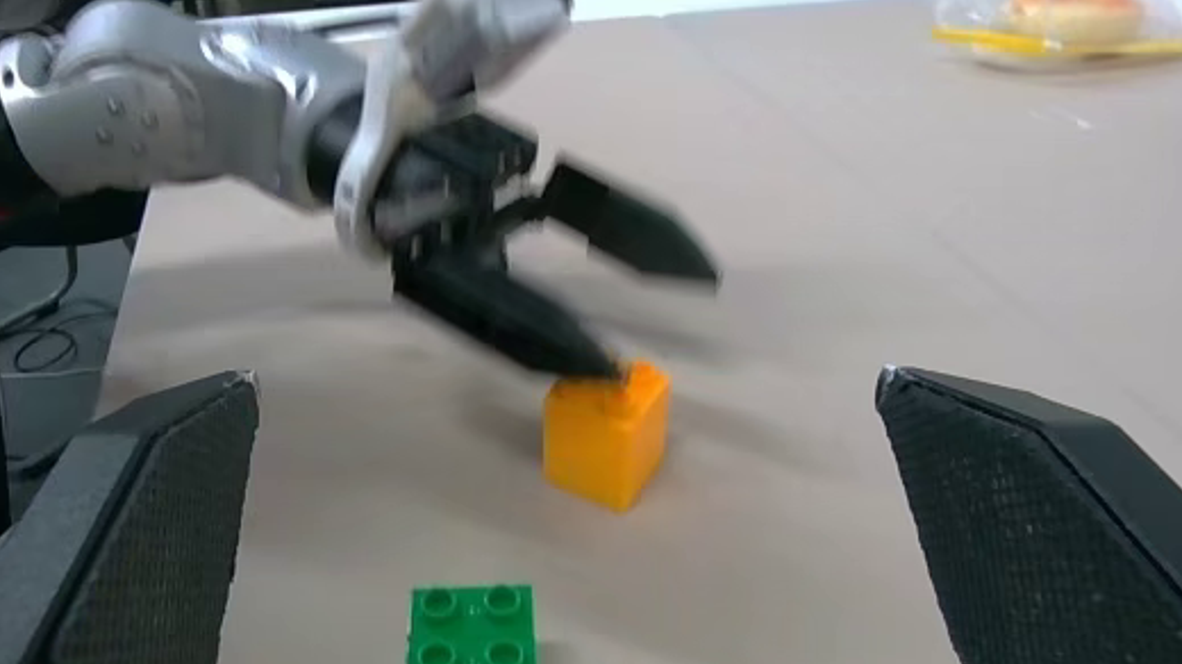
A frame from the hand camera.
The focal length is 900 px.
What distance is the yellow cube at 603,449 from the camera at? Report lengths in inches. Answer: Depth: 11 inches.
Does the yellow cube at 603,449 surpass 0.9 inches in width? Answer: Yes.
